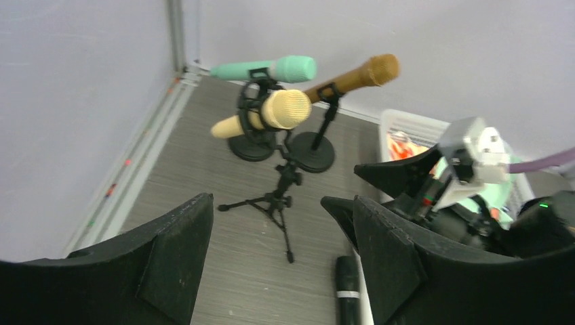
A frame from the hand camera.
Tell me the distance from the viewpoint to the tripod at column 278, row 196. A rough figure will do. Approx. 51 centimeters.
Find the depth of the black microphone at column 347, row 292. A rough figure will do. Approx. 50 centimeters.
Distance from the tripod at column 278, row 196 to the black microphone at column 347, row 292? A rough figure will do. Approx. 20 centimeters.
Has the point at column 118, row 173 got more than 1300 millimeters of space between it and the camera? No.
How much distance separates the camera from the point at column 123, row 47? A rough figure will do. Approx. 52 centimeters.
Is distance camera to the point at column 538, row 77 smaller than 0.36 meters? No.
